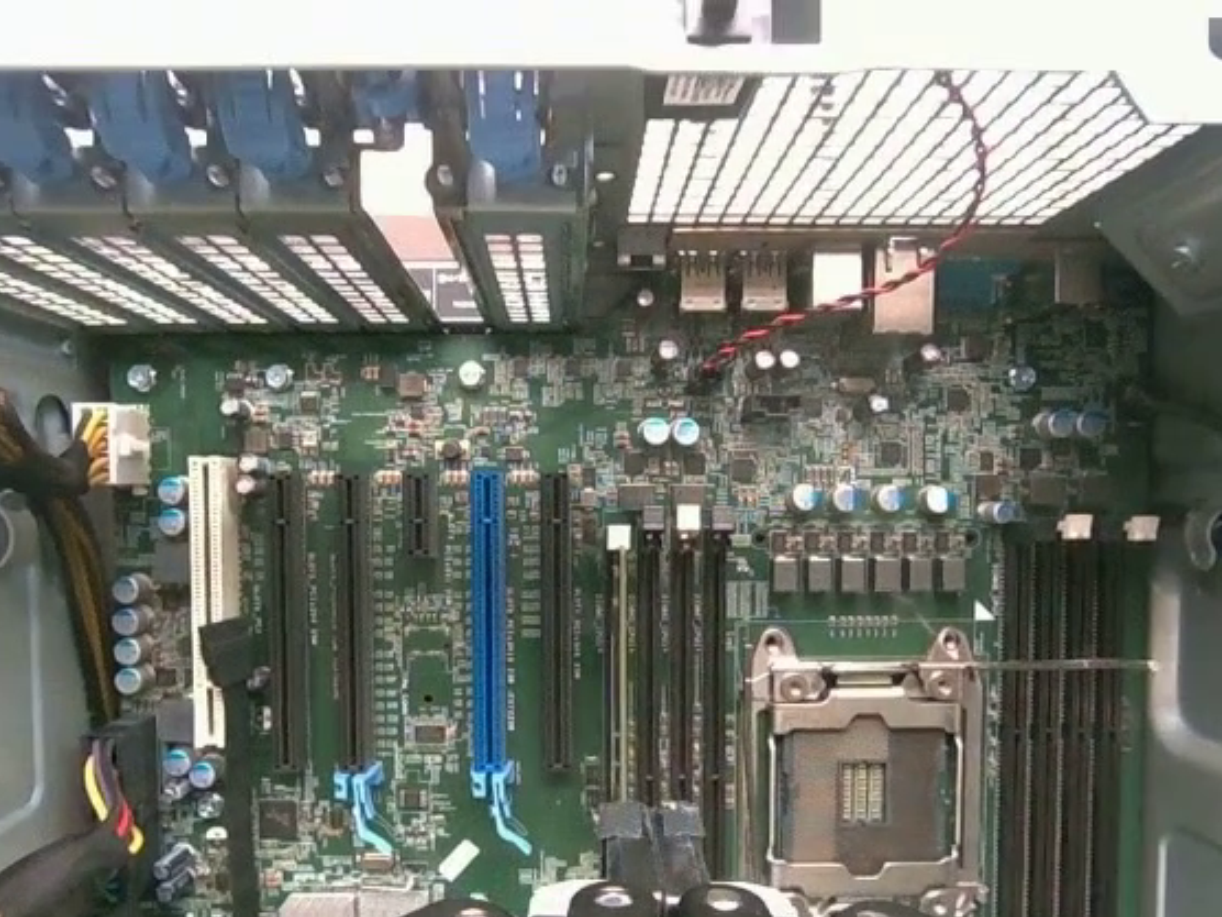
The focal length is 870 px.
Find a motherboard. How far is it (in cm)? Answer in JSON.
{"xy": [418, 440], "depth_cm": 26.5}
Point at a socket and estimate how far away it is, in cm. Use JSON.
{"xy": [856, 770], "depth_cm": 26.9}
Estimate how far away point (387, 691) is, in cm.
26.7
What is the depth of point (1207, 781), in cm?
25.0
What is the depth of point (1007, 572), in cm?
26.8
